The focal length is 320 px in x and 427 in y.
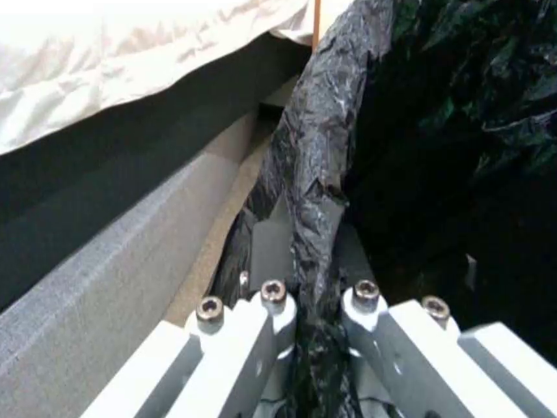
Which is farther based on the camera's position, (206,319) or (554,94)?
(554,94)

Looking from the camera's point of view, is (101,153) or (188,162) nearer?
(101,153)

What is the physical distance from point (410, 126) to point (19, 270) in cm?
37.9

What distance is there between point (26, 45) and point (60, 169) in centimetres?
12.2

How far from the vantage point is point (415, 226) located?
219mm

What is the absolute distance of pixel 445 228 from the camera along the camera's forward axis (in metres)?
0.219

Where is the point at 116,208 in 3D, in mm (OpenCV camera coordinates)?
(-221, 0, 427)

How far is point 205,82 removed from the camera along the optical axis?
0.538m

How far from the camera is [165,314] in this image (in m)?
0.559

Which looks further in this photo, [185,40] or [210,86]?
[210,86]

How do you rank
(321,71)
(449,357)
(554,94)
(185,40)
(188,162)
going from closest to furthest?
(449,357)
(321,71)
(554,94)
(185,40)
(188,162)

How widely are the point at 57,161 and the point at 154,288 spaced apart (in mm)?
231

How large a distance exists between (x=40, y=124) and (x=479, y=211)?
354 millimetres

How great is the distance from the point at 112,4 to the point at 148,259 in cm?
27.7

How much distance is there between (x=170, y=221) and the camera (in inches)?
20.98

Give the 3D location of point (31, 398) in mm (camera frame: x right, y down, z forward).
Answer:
(-257, 148, 318)

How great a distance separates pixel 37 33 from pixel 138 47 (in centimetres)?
11.7

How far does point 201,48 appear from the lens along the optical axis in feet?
1.507

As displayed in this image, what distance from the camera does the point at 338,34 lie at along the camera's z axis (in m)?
0.127

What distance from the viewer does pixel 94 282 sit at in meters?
0.377

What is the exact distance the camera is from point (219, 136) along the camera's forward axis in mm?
709

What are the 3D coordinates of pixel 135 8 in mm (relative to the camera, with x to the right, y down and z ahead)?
(-149, -156, 327)

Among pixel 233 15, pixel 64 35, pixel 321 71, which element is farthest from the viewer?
pixel 233 15
